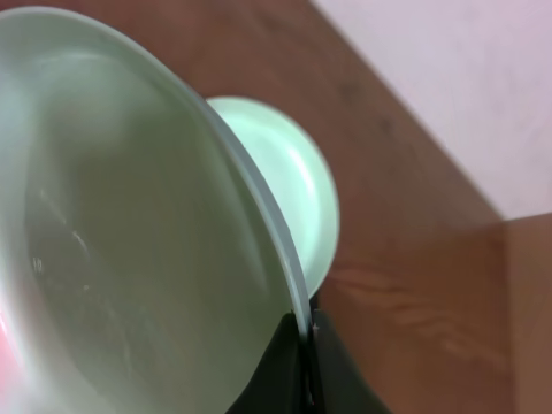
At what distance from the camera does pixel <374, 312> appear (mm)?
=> 442
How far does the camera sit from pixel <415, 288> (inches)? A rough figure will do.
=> 20
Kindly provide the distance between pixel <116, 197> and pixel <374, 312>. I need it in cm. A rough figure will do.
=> 38
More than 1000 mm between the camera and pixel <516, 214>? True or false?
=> False.
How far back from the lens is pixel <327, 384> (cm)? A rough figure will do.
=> 6
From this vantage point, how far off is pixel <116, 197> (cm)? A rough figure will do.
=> 14
